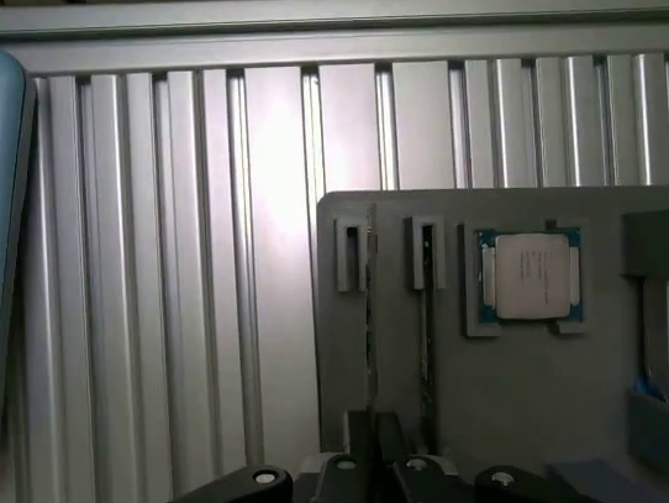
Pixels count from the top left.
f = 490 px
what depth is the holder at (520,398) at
Approximately 255 mm
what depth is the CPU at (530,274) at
Approximately 241 mm
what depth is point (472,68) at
Approximately 262 mm
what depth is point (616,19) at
Approximately 273 mm
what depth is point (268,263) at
Approximately 257 mm
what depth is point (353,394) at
Approximately 252 mm
